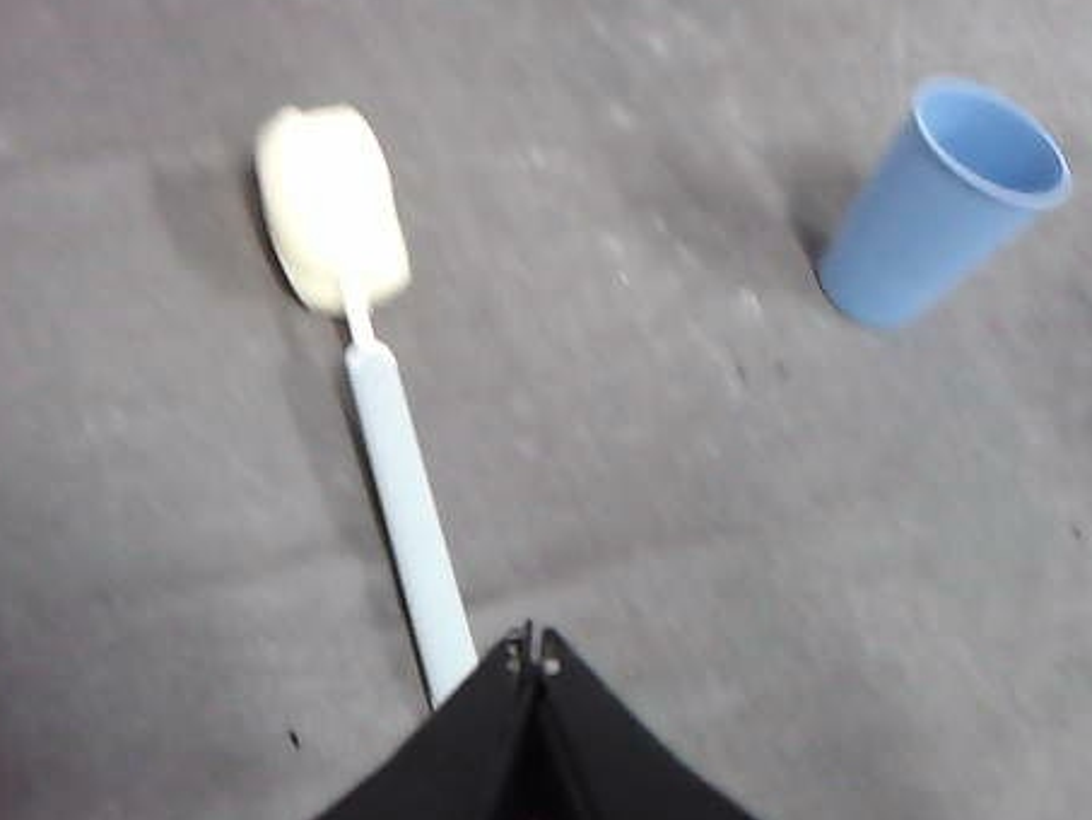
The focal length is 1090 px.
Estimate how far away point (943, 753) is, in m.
0.438
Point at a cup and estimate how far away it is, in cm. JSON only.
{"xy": [1004, 172], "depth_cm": 53.2}
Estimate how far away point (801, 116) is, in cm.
68.5
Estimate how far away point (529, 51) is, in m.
0.629
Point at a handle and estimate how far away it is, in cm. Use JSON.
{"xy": [420, 551], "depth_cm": 39.7}
